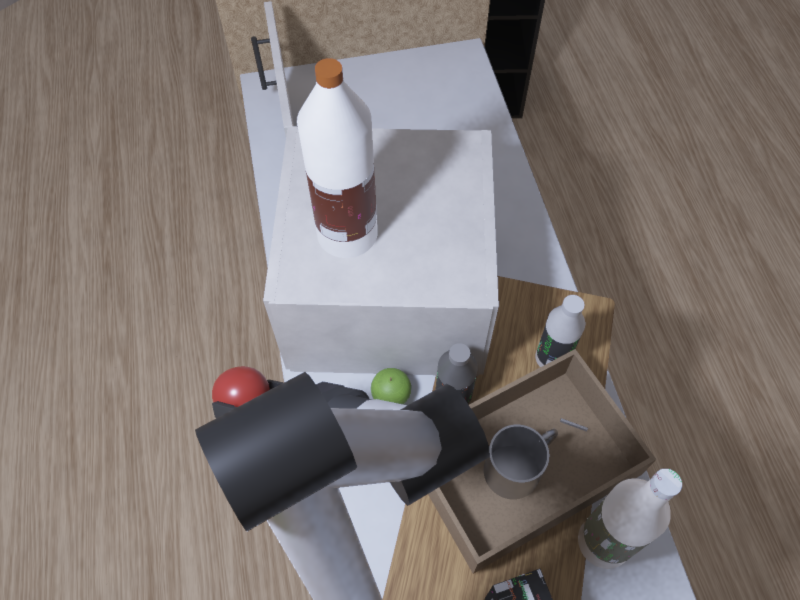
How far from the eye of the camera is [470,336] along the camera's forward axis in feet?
3.575

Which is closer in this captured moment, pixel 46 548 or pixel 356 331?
pixel 356 331

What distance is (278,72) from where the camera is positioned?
124.4 centimetres

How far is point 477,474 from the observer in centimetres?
112.7

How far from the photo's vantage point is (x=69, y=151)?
225.3cm

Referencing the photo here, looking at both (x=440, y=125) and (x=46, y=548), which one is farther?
(x=46, y=548)

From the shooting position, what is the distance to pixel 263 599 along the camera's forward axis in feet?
5.300

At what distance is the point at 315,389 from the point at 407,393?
68.5 cm

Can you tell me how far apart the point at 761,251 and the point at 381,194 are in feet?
4.585

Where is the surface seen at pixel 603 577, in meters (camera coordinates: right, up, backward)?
(0.289, -0.394, -1.056)

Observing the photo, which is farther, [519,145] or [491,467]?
[519,145]

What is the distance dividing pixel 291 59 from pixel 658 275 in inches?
44.46

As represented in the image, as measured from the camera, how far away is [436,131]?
3.863ft

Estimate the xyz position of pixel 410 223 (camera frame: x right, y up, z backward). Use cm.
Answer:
(1.5, 11.2, -108.8)

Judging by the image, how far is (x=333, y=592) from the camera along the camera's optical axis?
61.1cm

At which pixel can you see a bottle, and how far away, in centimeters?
(561, 330), 110.1 centimeters

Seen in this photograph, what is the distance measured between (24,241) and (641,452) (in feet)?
5.814

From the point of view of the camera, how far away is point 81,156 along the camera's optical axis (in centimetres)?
224.3
